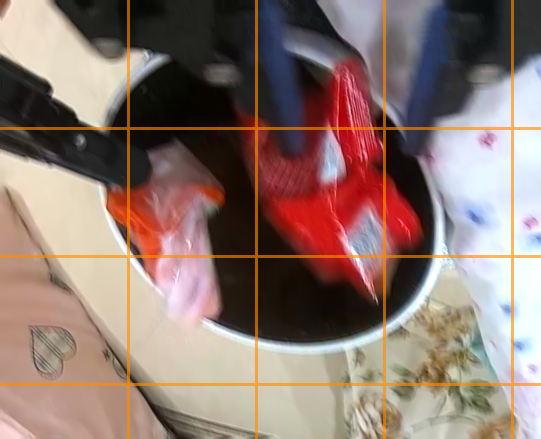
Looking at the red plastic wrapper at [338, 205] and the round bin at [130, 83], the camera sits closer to the red plastic wrapper.
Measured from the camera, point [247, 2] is 0.07 m away.
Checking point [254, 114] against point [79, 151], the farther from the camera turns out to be point [79, 151].
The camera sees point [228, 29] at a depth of 0.08 m.
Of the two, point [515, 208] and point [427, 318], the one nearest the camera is point [515, 208].
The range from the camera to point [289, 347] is 0.25 m.
